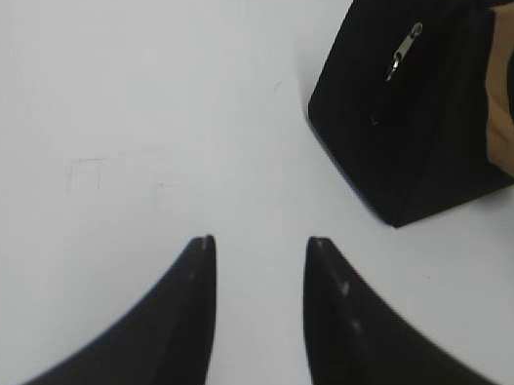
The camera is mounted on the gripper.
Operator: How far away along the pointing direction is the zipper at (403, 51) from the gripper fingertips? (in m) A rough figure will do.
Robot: That'd be 0.25 m.
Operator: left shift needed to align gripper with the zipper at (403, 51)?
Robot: No.
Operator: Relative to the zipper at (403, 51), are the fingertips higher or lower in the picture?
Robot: In the picture, the fingertips appear lower than the zipper at (403, 51).
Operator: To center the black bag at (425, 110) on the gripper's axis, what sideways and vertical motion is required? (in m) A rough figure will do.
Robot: Move 0.12 m right and 0.03 m down.
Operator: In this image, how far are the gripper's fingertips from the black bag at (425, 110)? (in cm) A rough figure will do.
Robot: About 27 cm straight-line.
